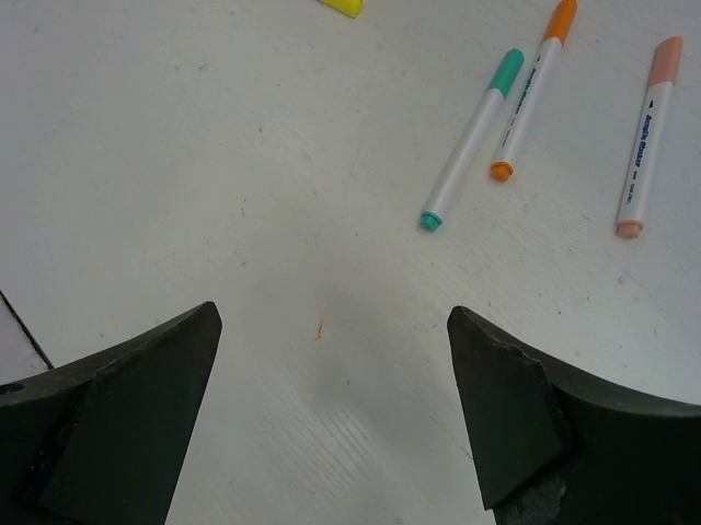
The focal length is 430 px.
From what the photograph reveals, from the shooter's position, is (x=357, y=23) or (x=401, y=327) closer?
(x=401, y=327)

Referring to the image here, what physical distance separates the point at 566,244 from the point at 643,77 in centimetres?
11.4

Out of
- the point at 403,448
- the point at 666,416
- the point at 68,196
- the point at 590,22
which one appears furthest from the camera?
the point at 68,196

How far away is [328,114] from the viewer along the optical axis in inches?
10.93

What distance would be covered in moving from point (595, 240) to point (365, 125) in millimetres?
153

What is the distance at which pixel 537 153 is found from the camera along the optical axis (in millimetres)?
254

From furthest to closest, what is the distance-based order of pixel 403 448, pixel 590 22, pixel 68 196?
pixel 68 196
pixel 590 22
pixel 403 448

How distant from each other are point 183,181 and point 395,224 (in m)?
0.14

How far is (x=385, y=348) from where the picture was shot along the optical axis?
0.810 feet

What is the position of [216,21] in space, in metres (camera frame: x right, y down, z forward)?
(-0.096, -0.177, 0.302)

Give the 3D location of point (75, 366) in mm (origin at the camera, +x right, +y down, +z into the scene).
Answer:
(-59, 21, 90)

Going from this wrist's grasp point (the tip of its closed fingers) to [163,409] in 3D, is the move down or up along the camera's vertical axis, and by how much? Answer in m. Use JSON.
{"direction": "down", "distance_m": 0.019}

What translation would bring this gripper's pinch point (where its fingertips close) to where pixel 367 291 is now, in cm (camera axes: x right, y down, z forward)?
(1.6, -0.3, 10.4)

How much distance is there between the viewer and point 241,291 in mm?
264

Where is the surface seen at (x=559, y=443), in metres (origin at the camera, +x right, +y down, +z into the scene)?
(0.036, 0.030, 0.073)

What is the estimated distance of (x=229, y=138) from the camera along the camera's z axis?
28.4 cm

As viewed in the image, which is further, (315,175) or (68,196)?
(68,196)

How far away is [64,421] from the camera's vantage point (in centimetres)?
7.1

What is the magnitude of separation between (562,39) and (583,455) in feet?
0.89

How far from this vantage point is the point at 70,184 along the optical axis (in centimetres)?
29.5

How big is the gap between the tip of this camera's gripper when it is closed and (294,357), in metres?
0.11

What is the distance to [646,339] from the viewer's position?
0.751ft

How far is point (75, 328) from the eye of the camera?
27.5 cm

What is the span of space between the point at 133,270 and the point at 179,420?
0.19 metres

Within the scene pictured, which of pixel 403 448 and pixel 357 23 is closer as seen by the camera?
pixel 403 448

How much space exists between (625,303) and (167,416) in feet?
0.77

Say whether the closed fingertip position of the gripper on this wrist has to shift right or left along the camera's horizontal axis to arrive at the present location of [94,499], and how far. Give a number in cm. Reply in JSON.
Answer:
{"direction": "left", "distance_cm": 4.2}
